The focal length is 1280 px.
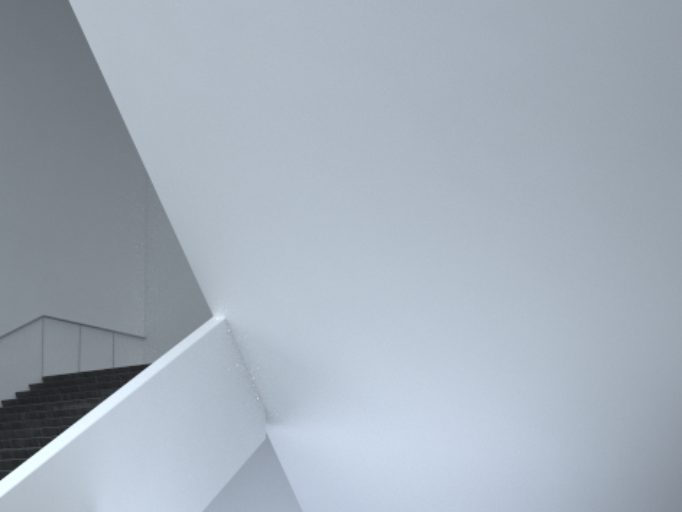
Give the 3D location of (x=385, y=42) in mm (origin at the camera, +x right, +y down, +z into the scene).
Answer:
(366, -1824, 11245)

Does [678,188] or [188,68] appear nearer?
[678,188]

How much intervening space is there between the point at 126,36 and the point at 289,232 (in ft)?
9.12

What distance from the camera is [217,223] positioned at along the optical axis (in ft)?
49.6

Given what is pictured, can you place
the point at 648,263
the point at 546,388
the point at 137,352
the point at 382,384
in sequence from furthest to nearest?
the point at 137,352 → the point at 382,384 → the point at 546,388 → the point at 648,263

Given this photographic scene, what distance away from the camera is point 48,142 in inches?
918

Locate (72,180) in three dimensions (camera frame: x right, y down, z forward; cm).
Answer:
(-504, -143, 2390)

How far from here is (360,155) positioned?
496 inches

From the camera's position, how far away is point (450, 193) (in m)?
12.2

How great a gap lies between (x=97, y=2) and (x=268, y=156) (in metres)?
2.37

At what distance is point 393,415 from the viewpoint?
52.7 feet

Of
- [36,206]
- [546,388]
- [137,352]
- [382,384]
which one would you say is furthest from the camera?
[137,352]

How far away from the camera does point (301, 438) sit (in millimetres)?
18150

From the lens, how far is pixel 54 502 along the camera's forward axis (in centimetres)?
1195

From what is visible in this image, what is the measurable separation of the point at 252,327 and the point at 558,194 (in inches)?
242

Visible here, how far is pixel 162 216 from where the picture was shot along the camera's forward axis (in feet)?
84.7

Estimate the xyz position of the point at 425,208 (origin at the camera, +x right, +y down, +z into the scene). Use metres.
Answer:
(0.81, -0.45, 12.61)

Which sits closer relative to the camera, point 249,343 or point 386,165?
point 386,165

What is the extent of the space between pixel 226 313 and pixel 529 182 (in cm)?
620

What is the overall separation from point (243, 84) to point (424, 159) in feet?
6.76

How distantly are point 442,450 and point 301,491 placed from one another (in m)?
4.21

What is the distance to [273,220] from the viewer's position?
1435 centimetres

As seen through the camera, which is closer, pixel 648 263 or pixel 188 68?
pixel 648 263
